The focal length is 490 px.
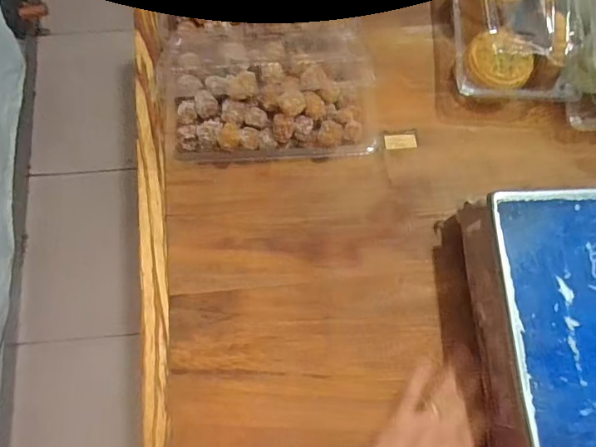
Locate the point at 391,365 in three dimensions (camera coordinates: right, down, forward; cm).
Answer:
(8.7, 13.3, 45.5)

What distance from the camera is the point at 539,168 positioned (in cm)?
51.0

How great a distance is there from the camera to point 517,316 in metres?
0.37

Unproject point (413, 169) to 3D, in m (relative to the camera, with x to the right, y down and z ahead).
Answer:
(0.120, -0.056, 0.507)

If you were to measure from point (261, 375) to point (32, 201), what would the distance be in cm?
91.3

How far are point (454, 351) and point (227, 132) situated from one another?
29.8cm

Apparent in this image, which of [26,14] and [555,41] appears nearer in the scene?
[555,41]

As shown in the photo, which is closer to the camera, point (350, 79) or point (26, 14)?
point (350, 79)

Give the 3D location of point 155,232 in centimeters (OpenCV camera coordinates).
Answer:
(-14.3, 0.9, 48.9)

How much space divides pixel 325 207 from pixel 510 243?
0.18 m

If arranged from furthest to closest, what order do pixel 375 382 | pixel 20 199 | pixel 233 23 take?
pixel 20 199
pixel 233 23
pixel 375 382

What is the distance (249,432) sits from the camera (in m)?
0.44

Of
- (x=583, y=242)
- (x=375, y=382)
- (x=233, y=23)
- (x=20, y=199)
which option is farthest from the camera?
(x=20, y=199)

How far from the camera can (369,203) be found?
1.623 feet

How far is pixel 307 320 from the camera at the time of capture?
470 millimetres

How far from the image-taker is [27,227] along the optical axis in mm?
1127

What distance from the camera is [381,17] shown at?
21.29 inches

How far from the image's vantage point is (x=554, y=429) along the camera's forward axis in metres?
0.35

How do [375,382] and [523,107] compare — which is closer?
[375,382]

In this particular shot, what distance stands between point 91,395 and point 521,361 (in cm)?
111.7

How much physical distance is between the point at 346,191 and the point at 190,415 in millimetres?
260

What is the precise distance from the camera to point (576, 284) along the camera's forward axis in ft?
1.24

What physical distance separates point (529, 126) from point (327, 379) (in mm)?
340
